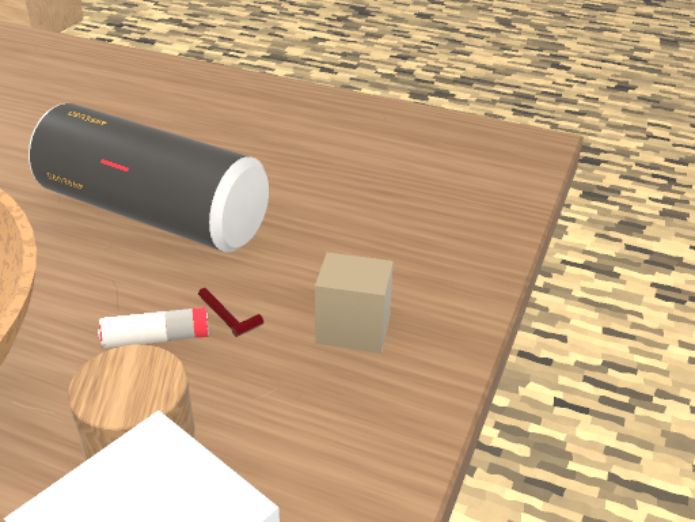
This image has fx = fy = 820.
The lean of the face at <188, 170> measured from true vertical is 59 degrees.
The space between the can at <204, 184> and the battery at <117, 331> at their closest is 0.044 m.
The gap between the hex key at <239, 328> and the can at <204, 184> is 0.025 m.
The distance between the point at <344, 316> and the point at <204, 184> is 0.104 m.
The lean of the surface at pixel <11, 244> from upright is 23 degrees.
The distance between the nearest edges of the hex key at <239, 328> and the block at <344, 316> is 0.027 m.
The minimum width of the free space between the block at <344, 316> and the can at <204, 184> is 0.063 m.
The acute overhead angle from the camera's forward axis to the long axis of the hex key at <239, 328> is 39 degrees.
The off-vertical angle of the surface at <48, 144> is 37 degrees.
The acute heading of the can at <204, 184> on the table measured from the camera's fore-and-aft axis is 63 degrees.
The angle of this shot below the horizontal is 38 degrees.
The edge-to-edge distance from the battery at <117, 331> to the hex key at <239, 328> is 0.006 m.
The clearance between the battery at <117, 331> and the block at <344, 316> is 0.051 m.
